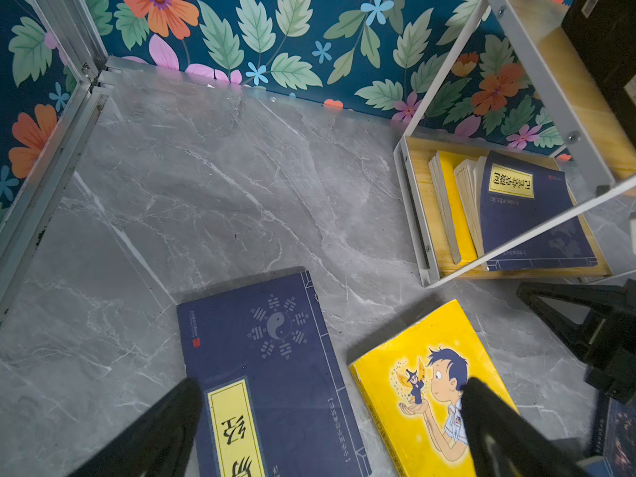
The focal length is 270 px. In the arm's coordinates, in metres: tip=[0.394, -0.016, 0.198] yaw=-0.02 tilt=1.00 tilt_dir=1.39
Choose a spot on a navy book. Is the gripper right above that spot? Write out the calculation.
Navy book: pixel (278, 426)
Spot straight below the gripper: (283, 400)
Offset right in the image ≈ -0.004 m
Offset up in the image ≈ -0.017 m
Image right, in the arm's axes = (cos(yaw), sin(yaw)) = (cos(-0.02), sin(-0.02)) = (1.000, -0.020)
Image up, in the arm's axes = (-sin(yaw), cos(yaw)) = (0.020, 1.000)
Move = offset right × image right + offset up × image up = -0.004 × (1.000, -0.020) + (-0.017) × (0.020, 1.000) = (-0.004, -0.017) m
Goal = tip + move = (0.394, -0.016) + (-0.004, -0.017) = (0.390, -0.033) m
Distance to move = √((-0.004)² + (-0.017)²) = 0.017 m
Lined up (within 0.02 m)? 0.017 < 0.02, so yes
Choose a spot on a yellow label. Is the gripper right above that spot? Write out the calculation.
Yellow label: pixel (238, 451)
Spot straight below the gripper: (283, 400)
Offset right in the image ≈ -0.033 m
Offset up in the image ≈ -0.032 m
Image right, in the arm's axes = (cos(yaw), sin(yaw)) = (cos(-0.02), sin(-0.02)) = (1.000, -0.020)
Image up, in the arm's axes = (-sin(yaw), cos(yaw)) = (0.020, 1.000)
Move = offset right × image right + offset up × image up = -0.033 × (1.000, -0.020) + (-0.032) × (0.020, 1.000) = (-0.034, -0.031) m
Goal = tip + move = (0.394, -0.016) + (-0.034, -0.031) = (0.360, -0.047) m
Distance to move = √((-0.034)² + (-0.031)²) = 0.046 m
Lined up (within 0.02 m)? 0.046 ≥ 0.02, so no
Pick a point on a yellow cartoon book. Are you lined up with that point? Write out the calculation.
Yellow cartoon book: pixel (410, 376)
Spot straight below the gripper: (283, 400)
Offset right in the image ≈ 0.127 m
Offset up in the image ≈ 0.019 m
Image right, in the arm's axes = (cos(yaw), sin(yaw)) = (cos(-0.02), sin(-0.02)) = (1.000, -0.020)
Image up, in the arm's axes = (-sin(yaw), cos(yaw)) = (0.020, 1.000)
Move = offset right × image right + offset up × image up = 0.127 × (1.000, -0.020) + 0.019 × (0.020, 1.000) = (0.127, 0.016) m
Goal = tip + move = (0.394, -0.016) + (0.127, 0.016) = (0.521, 0.000) m
Distance to move = √(0.127² + 0.016²) = 0.128 m
Lined up (within 0.02 m)? 0.128 ≥ 0.02, so no
